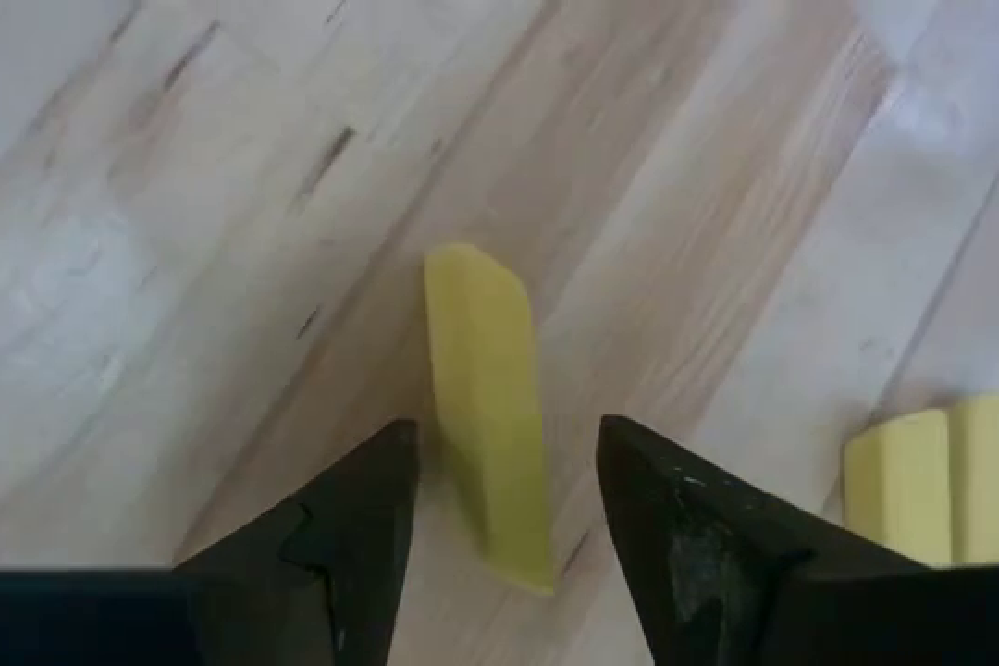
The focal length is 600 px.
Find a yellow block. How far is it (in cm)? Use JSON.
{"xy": [476, 296], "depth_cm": 9.7}
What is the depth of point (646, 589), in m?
0.085
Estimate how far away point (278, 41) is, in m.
0.092
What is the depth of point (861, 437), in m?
0.133
